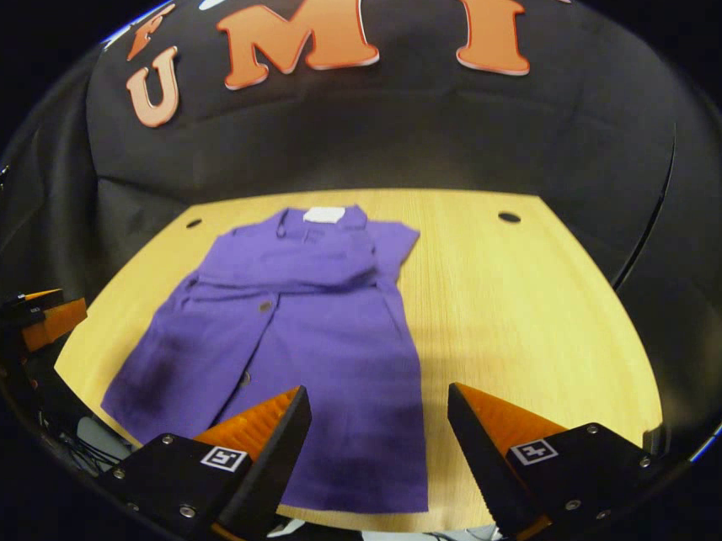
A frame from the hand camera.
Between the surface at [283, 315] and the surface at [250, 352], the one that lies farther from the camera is the surface at [283, 315].
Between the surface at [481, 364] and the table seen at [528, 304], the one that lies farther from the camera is the table seen at [528, 304].
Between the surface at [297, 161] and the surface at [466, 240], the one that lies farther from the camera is the surface at [297, 161].
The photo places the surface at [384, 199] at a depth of 64.6 centimeters.
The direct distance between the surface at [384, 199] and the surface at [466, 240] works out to 25.6 centimeters.
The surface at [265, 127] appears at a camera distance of 54.3 centimeters.
